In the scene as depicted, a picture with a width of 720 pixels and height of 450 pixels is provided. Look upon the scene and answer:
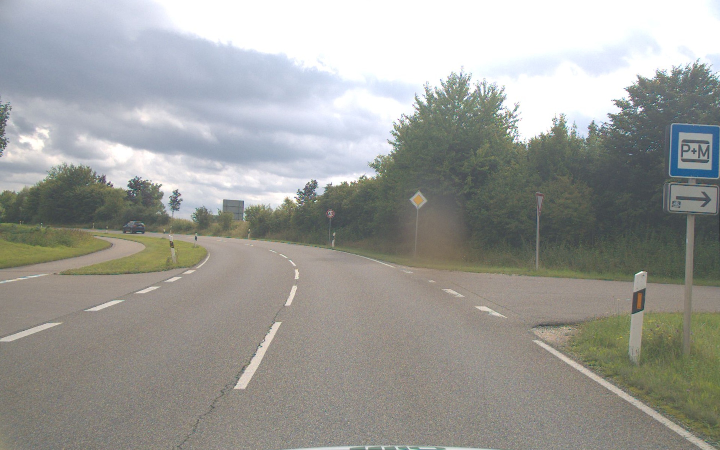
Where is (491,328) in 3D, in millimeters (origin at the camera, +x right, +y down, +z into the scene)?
(1859, 1519, 8991)

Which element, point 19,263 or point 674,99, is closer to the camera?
point 19,263

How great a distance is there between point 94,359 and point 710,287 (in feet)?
52.9

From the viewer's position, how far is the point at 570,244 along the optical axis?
84.3ft

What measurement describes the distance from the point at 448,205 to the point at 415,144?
13.8ft

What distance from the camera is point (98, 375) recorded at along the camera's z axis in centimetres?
617

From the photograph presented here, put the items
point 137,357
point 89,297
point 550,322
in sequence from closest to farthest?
1. point 137,357
2. point 550,322
3. point 89,297

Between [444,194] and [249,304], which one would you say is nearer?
[249,304]

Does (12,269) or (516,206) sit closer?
(12,269)

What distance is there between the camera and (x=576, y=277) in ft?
62.3

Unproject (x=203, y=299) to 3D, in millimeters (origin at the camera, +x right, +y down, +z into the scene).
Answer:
(-3385, 1553, 12609)

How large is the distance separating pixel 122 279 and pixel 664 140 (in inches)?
867

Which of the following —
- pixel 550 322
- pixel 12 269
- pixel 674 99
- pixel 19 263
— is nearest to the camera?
pixel 550 322

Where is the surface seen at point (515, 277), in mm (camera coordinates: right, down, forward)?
(4526, 1611, 18292)

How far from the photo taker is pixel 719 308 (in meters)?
12.4

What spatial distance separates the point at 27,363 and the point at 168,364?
5.14ft

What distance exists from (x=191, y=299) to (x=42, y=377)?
646 centimetres

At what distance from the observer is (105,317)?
33.2 feet

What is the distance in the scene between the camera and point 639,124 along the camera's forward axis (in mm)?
26616

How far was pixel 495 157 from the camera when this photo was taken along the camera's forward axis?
106 feet

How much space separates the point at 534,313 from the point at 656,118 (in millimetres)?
18091

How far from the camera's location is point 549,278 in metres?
18.4

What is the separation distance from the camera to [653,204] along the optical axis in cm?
2643
